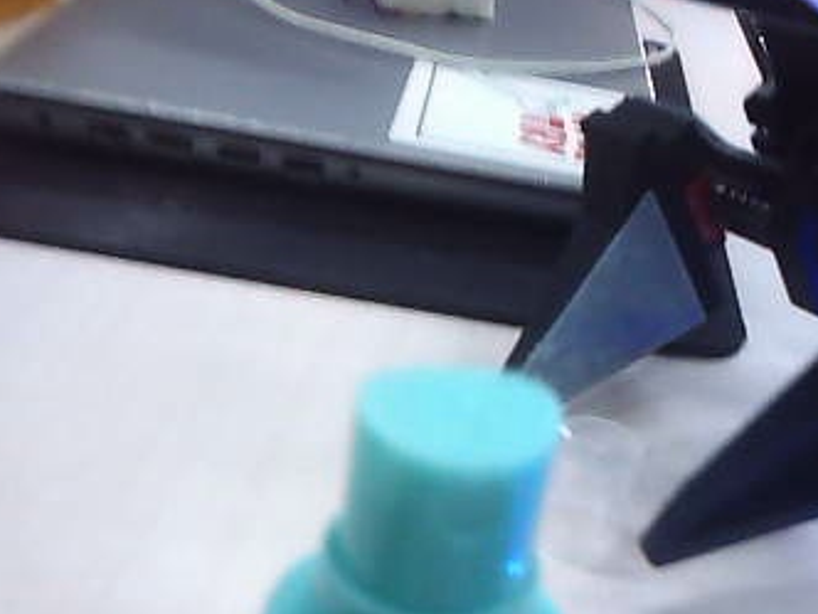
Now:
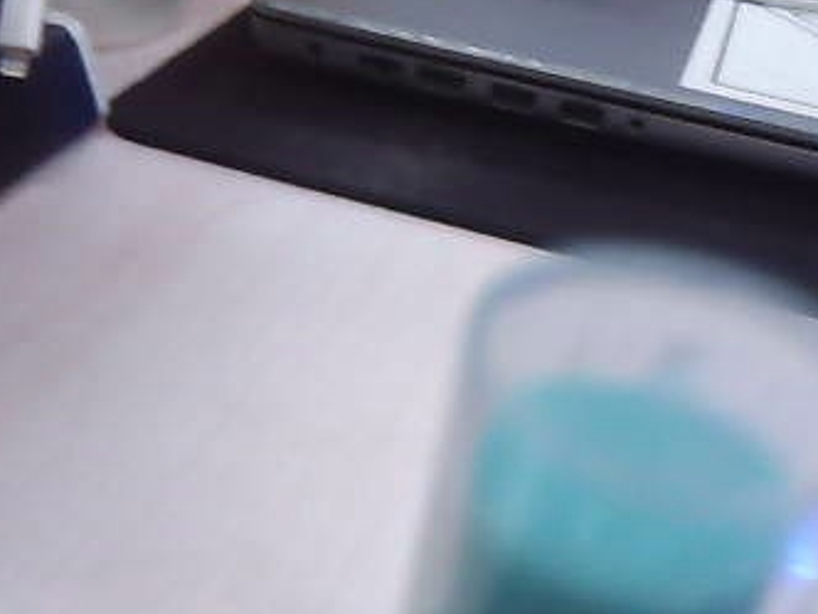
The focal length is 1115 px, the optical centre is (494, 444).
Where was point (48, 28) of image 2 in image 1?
out of view
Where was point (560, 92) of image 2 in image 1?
[282, 148]
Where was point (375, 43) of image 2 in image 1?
[102, 112]
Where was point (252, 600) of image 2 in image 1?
[29, 605]
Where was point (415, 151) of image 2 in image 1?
[150, 208]
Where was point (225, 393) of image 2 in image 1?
out of view
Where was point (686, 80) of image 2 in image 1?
[393, 134]
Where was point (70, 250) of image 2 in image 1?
out of view
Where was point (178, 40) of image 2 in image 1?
out of view
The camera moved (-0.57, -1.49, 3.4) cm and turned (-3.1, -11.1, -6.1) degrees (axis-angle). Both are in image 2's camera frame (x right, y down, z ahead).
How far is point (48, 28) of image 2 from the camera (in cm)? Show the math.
Same point in image 1: out of view, so can't triangulate
Depth by eye ≈ 28.0 cm
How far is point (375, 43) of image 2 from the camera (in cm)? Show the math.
Same point in image 1: (102, 112)
Lens distortion: small
Corrected for the turn = (102, 112) rotated by (3.1, 11.1, 6.1) degrees = (366, 34)
Shift in x = 366 - 375 = -9 px, too small to triangulate
Depth by eye ≈ 31.9 cm
